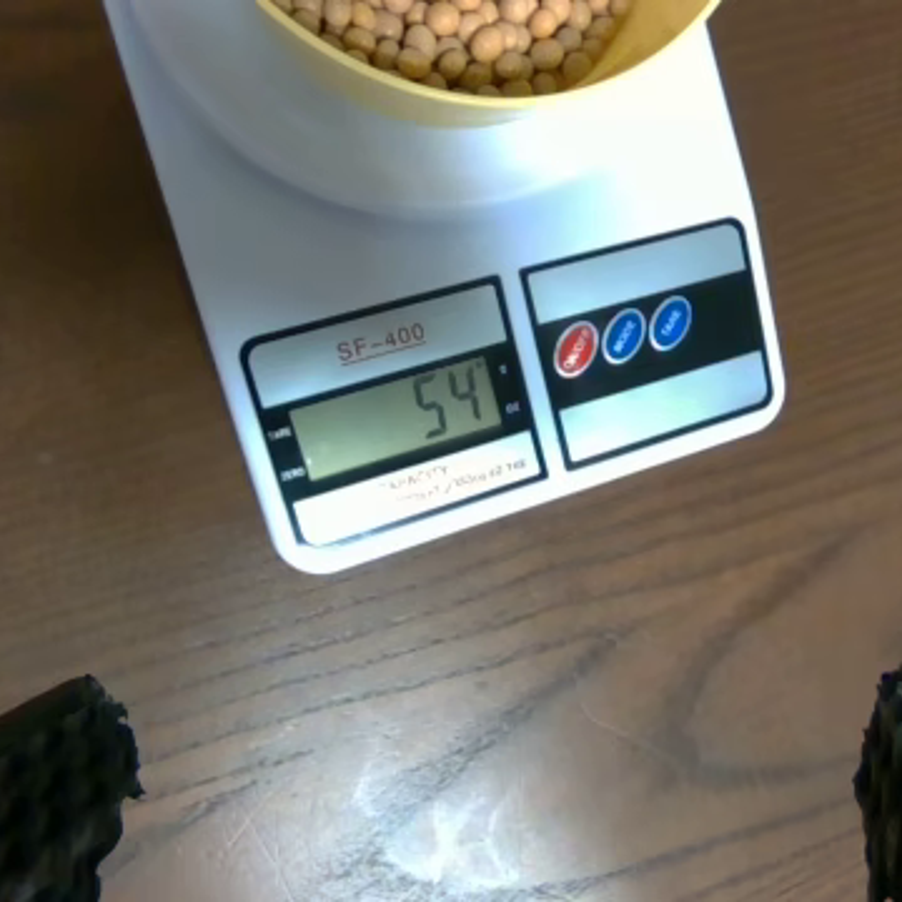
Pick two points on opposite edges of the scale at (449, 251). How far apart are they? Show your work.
Actual size ~ 15.1 cm
Opposite edges: (193, 295), (732, 129)
Apparent size = sqrt((732 - 193)**2 + (295 - 129)**2) = 564 px
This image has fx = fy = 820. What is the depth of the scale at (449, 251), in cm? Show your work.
Distance from the camera = focal length * actual size / apparent size = 820 * 15.1 / 564 = 22.0 cm
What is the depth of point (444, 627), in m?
0.230
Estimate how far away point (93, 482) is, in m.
0.206
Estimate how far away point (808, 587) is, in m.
0.261
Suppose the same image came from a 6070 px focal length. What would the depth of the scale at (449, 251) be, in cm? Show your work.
Distance from the camera = focal length * actual size / apparent size = 6070 * 15.1 / 564 = 162.5 cm
